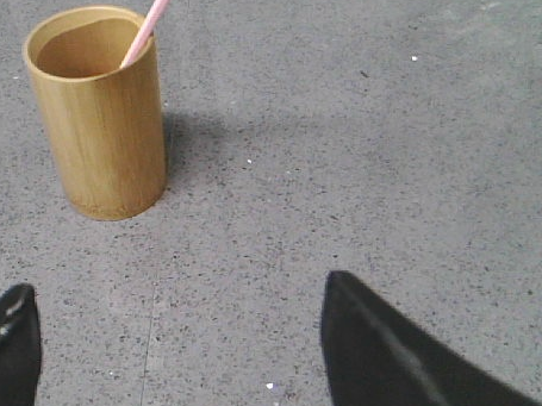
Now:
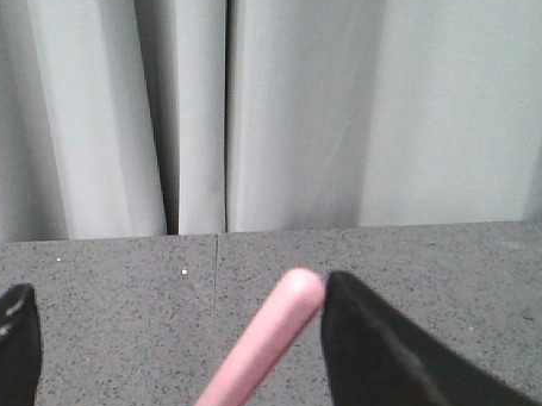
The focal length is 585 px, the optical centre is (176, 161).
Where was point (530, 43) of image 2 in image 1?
out of view
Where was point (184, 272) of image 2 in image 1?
out of view
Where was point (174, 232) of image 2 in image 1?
out of view
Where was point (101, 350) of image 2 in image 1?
hidden
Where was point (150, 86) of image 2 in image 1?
out of view
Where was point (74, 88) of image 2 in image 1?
out of view
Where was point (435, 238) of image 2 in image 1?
out of view
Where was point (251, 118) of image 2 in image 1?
out of view
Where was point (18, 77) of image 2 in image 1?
out of view
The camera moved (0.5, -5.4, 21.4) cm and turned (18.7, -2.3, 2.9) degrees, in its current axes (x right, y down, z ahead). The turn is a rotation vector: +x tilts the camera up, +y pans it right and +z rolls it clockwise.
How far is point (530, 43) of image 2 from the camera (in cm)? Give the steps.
In image 1: out of view, so can't triangulate
Depth by eye ≈ 41.8 cm
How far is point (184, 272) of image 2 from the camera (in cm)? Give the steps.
In image 1: out of view, so can't triangulate
Depth by eye ≈ 46.3 cm
